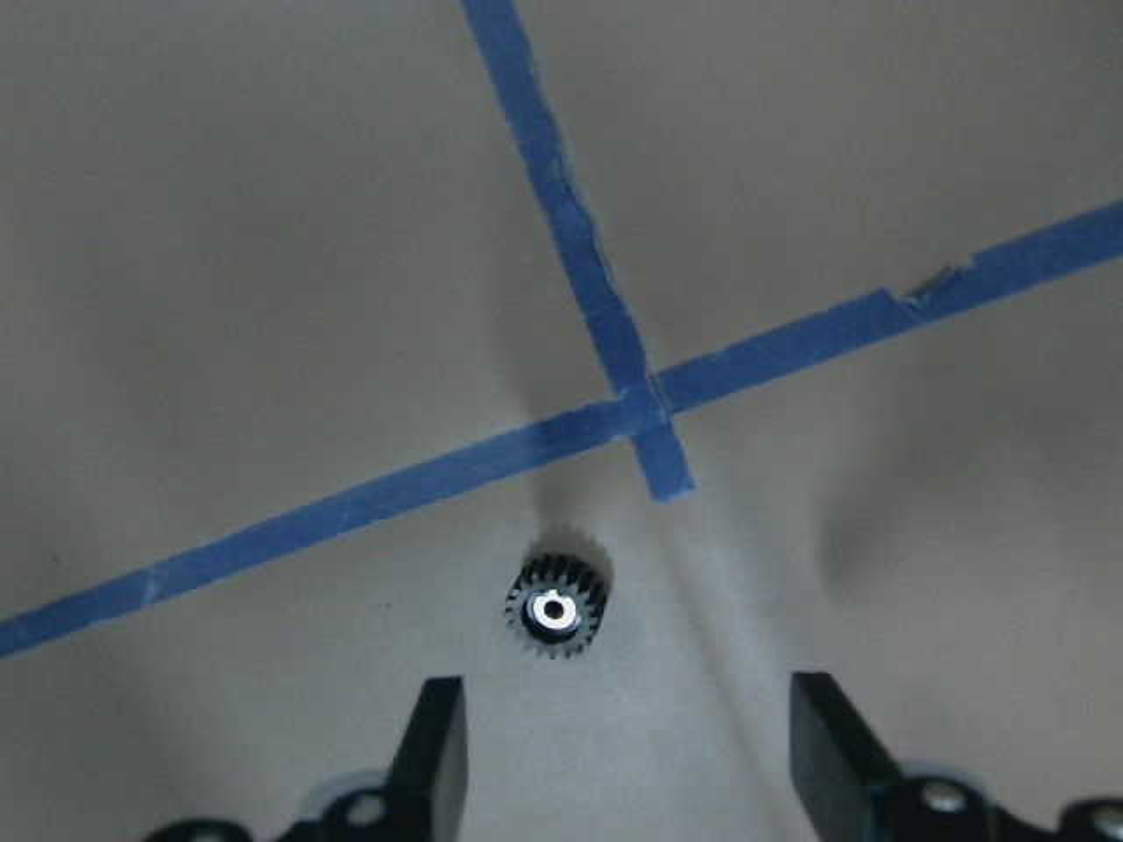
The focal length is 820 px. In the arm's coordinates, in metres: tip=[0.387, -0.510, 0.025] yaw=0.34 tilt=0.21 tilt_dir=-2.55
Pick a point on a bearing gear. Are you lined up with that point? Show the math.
Bearing gear: pixel (555, 600)
Spot straight below the gripper: (644, 650)
Error right in the picture ≈ -0.020 m
Error up in the picture ≈ 0.012 m
Picture right, in the arm's axes = (cos(yaw), sin(yaw)) = (cos(0.34), sin(0.34)) = (0.943, 0.333)
Picture up, in the arm's axes = (-sin(yaw), cos(yaw)) = (-0.333, 0.943)
Move = error right * picture right + error up * picture up = -0.020 * (0.943, 0.333) + 0.012 * (-0.333, 0.943) = (-0.023, 0.005) m
Goal = tip + move = (0.387, -0.510) + (-0.023, 0.005) = (0.364, -0.505) m
Distance to move = sqrt((-0.023)^2 + 0.005^2) = 0.024 m
Lined up (within 0.02 m)? 0.024 >= 0.02, so no
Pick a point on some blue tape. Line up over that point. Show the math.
Blue tape: pixel (664, 478)
Spot straight below the gripper: (644, 650)
Error right in the picture ≈ 0.006 m
Error up in the picture ≈ 0.043 m
Picture right, in the arm's axes = (cos(yaw), sin(yaw)) = (cos(0.34), sin(0.34)) = (0.943, 0.333)
Picture up, in the arm's axes = (-sin(yaw), cos(yaw)) = (-0.333, 0.943)
Move = error right * picture right + error up * picture up = 0.006 * (0.943, 0.333) + 0.043 * (-0.333, 0.943) = (-0.009, 0.043) m
Goal = tip + move = (0.387, -0.510) + (-0.009, 0.043) = (0.378, -0.467) m
Distance to move = sqrt((-0.009)^2 + 0.043^2) = 0.044 m
Already lined up (within 0.02 m)? 0.044 >= 0.02, so no
